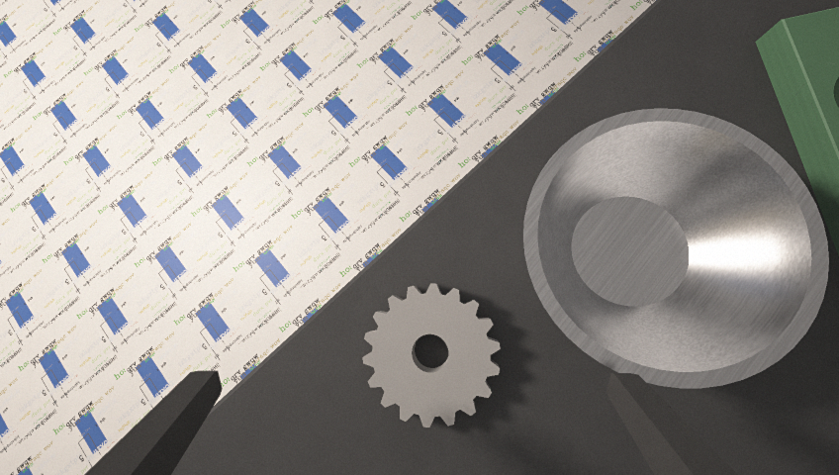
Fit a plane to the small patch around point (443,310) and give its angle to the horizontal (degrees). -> roughly 0 degrees
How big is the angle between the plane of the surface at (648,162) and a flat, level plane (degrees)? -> roughly 54 degrees
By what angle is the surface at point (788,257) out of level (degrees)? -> roughly 58 degrees
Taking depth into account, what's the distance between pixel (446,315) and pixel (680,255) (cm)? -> roughly 9 centimetres
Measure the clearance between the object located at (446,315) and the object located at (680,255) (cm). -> roughly 2 centimetres
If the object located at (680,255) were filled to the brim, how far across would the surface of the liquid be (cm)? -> roughly 7 centimetres
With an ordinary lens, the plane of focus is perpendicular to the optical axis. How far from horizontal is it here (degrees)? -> roughly 12 degrees
